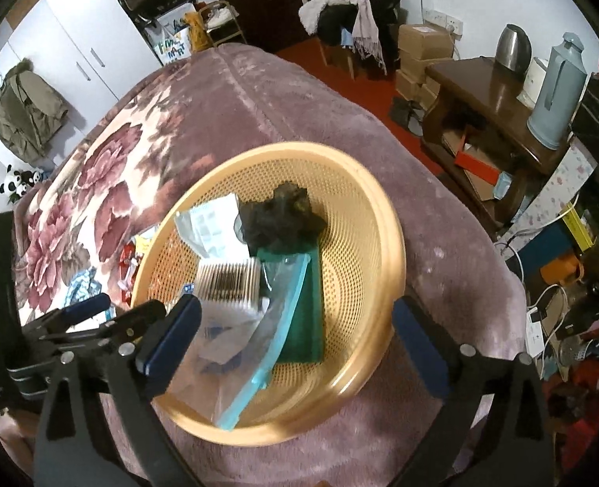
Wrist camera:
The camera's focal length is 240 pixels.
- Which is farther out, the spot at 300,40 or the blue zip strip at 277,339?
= spot at 300,40
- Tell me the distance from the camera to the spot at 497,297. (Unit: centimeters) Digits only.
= 20.7
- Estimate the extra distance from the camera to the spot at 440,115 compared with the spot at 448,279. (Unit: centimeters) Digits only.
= 48.6
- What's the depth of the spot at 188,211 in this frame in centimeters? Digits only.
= 27.4
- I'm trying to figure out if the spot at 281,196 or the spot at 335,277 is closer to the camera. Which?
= spot at 281,196
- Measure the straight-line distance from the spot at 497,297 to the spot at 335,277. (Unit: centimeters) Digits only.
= 20.2
